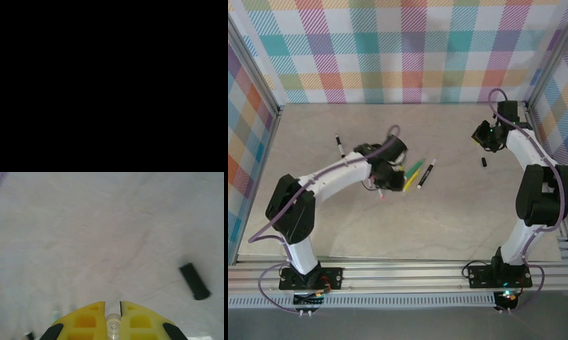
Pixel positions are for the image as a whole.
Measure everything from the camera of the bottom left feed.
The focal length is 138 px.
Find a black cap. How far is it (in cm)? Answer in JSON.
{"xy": [195, 281], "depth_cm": 14.3}
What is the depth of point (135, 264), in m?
0.184
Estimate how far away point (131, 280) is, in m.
0.189
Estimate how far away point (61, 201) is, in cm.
22.9
